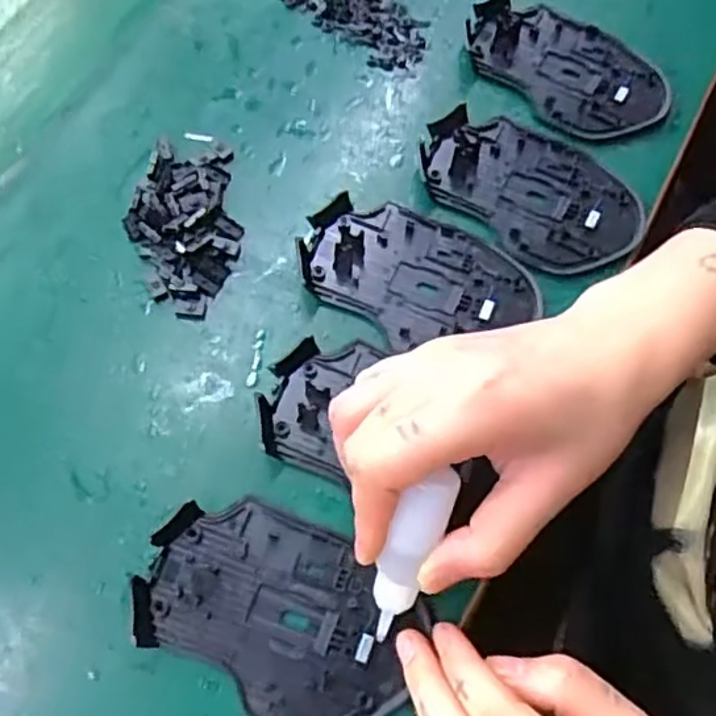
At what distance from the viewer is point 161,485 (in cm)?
31.3

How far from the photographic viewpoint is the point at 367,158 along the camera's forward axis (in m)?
0.385

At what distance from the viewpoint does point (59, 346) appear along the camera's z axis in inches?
13.28

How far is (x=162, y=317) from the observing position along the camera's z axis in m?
0.343

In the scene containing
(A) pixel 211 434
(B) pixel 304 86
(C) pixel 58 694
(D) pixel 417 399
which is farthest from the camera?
(B) pixel 304 86

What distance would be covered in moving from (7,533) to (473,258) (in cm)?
24.2

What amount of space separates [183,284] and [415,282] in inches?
4.35

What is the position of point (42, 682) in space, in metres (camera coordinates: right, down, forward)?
(-0.121, 0.125, 0.282)

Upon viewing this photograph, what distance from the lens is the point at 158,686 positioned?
0.283 meters

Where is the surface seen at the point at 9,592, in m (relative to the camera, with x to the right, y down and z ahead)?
(-0.139, 0.094, 0.293)

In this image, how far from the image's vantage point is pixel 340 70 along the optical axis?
406 mm

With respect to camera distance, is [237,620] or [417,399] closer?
[417,399]

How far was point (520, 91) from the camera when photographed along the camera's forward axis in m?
0.404

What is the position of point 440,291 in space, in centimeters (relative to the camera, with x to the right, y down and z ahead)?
(4.0, -3.2, 35.3)

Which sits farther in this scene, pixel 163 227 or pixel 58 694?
pixel 163 227

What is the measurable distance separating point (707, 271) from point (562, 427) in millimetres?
100

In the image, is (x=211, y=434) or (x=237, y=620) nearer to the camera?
(x=237, y=620)

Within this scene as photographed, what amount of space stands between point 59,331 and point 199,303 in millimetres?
66

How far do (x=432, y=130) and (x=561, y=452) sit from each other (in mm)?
200

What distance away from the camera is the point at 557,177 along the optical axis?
15.00 inches

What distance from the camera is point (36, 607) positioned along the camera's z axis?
0.291 m

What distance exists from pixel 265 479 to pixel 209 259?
11.0cm

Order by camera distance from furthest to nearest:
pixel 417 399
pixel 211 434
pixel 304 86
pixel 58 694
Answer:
pixel 304 86
pixel 211 434
pixel 58 694
pixel 417 399
